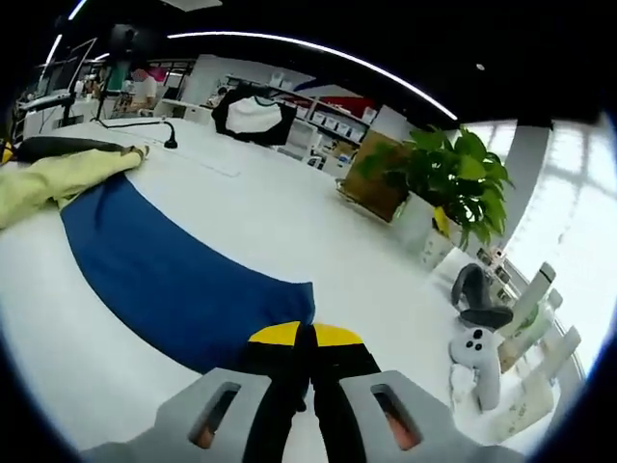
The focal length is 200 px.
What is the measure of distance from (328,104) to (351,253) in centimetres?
504.5

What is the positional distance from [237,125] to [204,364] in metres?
1.07

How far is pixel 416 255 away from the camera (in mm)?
432

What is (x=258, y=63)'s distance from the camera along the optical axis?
3976mm

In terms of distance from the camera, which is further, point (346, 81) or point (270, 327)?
point (346, 81)

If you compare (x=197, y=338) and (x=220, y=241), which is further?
(x=220, y=241)

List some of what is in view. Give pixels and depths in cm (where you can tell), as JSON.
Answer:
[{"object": "brown box", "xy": [372, 188], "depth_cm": 63.0}, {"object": "yellow-green garment", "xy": [57, 178]}, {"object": "white controller", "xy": [478, 361]}, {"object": "potted plant", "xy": [447, 178], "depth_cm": 34.8}]

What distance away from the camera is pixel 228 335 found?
0.11 meters

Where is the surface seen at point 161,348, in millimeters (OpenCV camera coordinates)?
(-88, 72, 85)

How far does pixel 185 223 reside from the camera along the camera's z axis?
7.94 inches

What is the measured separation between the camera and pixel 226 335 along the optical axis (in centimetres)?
10.6

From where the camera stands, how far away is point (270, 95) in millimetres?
4318

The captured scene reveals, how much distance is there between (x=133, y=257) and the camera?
0.385 ft

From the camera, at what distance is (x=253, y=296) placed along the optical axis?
0.448ft

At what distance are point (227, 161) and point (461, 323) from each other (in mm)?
623

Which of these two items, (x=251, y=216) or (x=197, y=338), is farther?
(x=251, y=216)

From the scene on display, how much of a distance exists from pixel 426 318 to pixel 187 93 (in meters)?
7.06

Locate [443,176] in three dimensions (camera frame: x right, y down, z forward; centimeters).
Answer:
(29.3, -11.7, 34.8)
